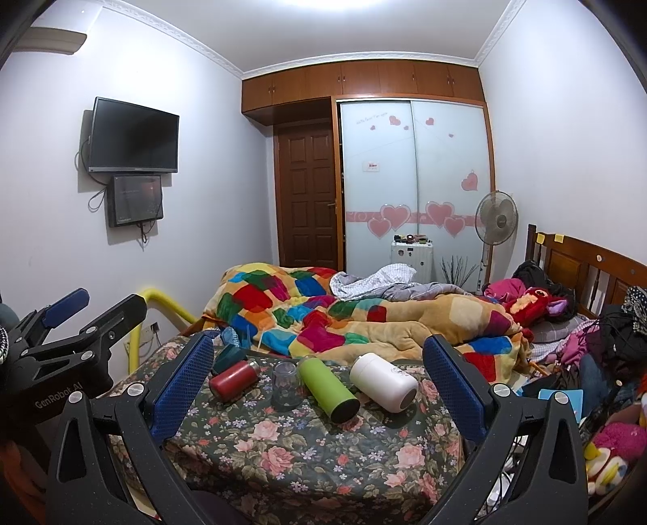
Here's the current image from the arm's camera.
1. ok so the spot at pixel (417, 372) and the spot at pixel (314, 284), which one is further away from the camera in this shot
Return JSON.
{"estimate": "spot at pixel (314, 284)"}
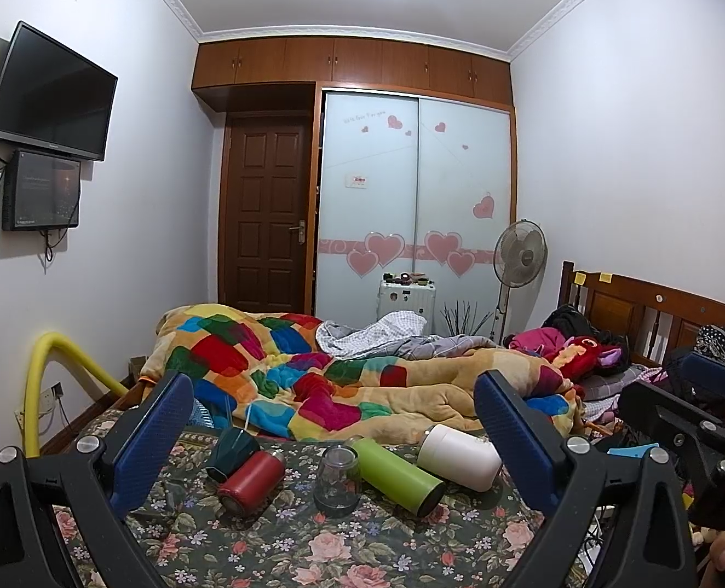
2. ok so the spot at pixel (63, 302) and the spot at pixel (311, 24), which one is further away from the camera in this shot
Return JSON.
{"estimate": "spot at pixel (311, 24)"}
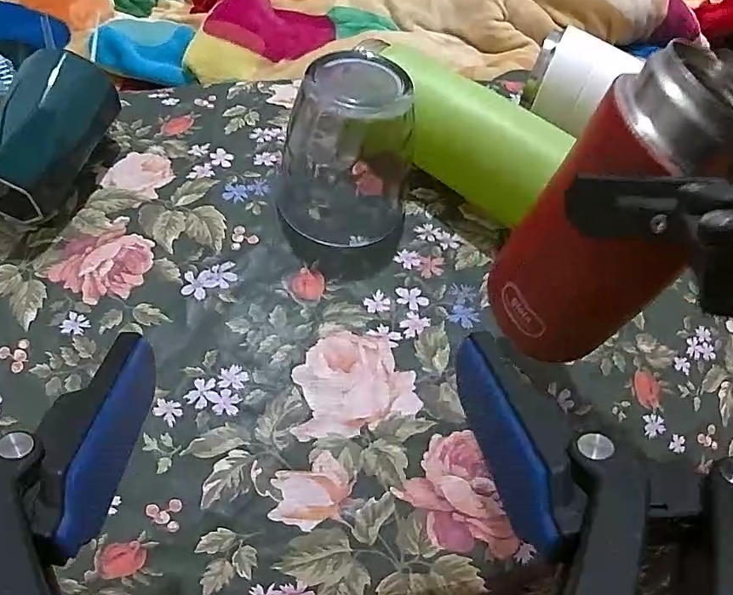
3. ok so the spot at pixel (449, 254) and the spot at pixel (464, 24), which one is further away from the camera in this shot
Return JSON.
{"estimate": "spot at pixel (464, 24)"}
